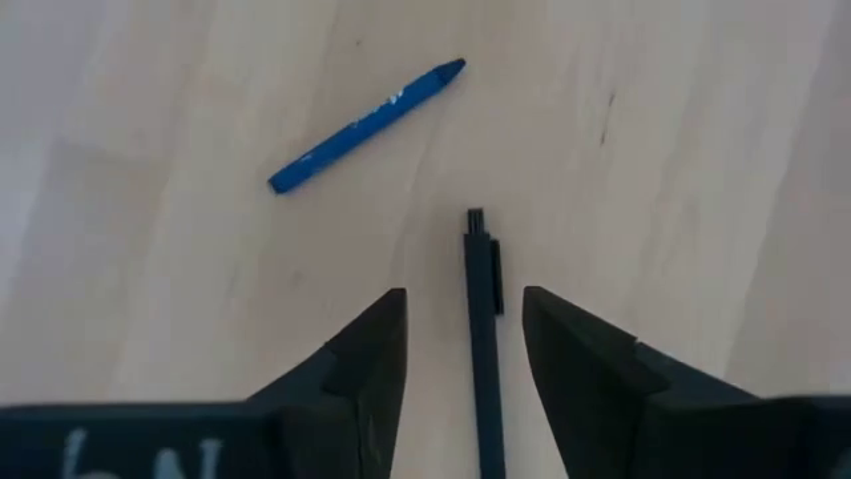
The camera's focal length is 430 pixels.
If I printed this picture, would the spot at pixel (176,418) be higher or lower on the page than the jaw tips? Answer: lower
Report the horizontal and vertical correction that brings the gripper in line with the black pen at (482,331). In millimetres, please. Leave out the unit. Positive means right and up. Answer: (+12, -36)
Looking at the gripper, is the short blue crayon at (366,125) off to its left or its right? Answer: left
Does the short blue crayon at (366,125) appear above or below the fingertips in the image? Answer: above
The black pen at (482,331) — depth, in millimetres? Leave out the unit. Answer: 165
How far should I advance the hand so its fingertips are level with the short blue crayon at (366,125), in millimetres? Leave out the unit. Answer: 75
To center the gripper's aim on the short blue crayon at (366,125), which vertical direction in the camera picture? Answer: up
